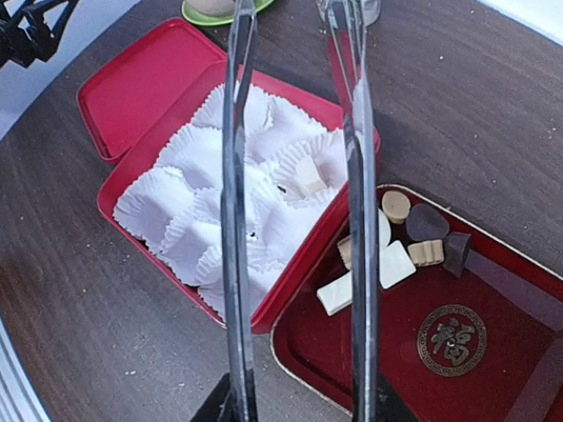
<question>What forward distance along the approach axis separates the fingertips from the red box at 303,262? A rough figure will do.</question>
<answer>143 mm</answer>
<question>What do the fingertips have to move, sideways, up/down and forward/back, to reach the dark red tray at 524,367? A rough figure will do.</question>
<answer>right 174 mm, then down 121 mm, then forward 82 mm</answer>
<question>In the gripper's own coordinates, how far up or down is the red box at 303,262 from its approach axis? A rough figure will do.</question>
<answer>down 53 mm</answer>
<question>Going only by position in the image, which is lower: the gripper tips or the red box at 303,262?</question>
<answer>the gripper tips</answer>
